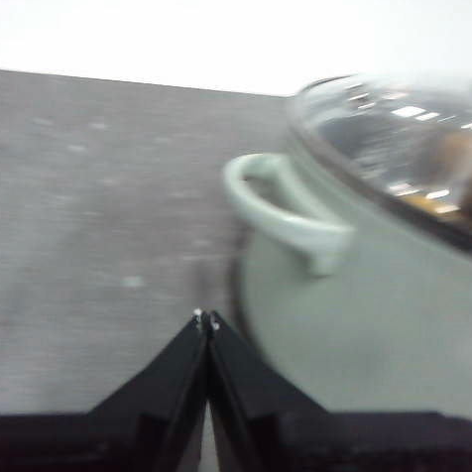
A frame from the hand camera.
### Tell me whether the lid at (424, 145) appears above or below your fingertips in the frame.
above

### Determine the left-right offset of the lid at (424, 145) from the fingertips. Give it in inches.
right by 6.2 inches

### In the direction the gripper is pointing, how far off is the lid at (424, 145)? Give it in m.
0.228 meters

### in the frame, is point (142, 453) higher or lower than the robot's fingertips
lower

